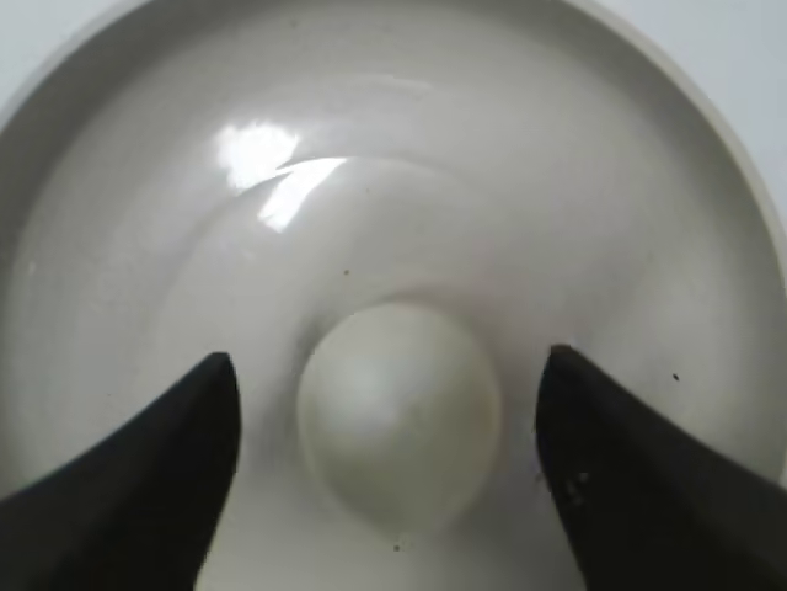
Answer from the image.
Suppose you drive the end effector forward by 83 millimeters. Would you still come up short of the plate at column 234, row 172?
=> nope
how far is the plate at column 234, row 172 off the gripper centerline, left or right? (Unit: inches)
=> left: 1.5 inches
